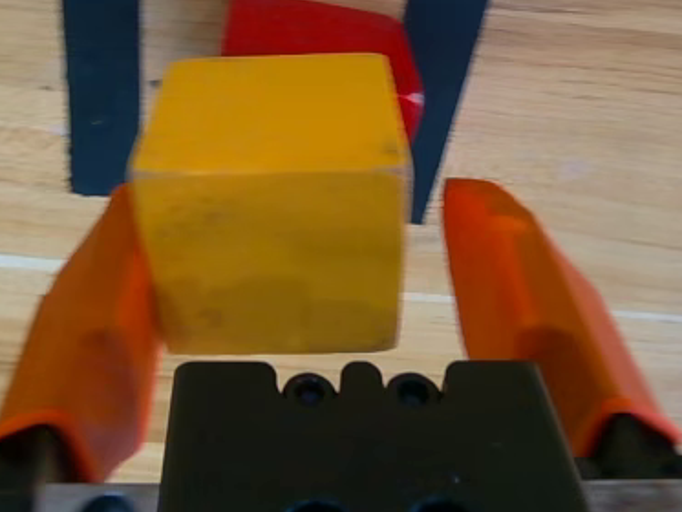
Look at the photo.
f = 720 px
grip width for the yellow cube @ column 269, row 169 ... 40 mm
